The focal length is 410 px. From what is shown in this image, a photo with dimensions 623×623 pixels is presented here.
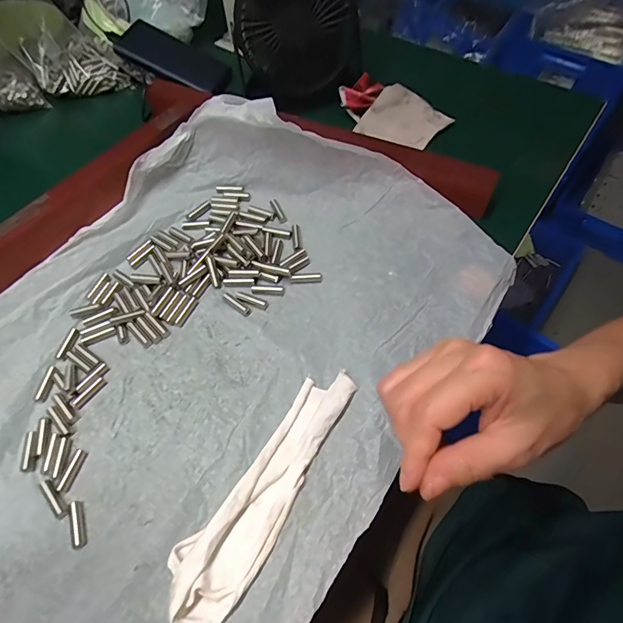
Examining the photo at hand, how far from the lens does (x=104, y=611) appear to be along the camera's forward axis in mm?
245

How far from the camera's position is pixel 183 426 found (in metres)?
0.303

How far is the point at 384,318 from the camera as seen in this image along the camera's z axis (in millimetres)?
330

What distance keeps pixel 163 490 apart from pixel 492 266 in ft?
1.049

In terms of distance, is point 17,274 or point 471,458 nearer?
point 471,458

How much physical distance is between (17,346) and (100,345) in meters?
0.068

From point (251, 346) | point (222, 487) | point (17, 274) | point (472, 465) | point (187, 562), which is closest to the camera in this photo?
point (472, 465)

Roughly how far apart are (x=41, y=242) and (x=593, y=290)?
4.858ft

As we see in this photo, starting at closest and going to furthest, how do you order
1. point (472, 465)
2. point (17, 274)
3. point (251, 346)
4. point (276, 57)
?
point (472, 465), point (251, 346), point (17, 274), point (276, 57)

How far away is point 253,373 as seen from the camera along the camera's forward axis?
12.71 inches

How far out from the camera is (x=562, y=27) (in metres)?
1.073

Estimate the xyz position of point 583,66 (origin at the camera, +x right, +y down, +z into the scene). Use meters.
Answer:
(0.636, -0.573, 0.949)

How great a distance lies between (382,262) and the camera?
0.360 metres

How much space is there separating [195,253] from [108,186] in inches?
4.66

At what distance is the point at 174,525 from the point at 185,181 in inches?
12.86

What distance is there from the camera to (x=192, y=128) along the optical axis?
1.320ft

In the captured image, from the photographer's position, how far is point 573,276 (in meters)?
1.288

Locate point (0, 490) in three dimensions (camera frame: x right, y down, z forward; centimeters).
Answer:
(-21.8, 12.5, 28.8)

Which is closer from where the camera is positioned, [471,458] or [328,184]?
[471,458]

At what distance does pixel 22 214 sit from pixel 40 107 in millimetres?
232

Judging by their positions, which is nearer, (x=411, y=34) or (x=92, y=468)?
(x=92, y=468)

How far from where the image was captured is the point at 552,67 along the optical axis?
0.980 meters

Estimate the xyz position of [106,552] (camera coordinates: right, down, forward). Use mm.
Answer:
(-133, 156, 264)
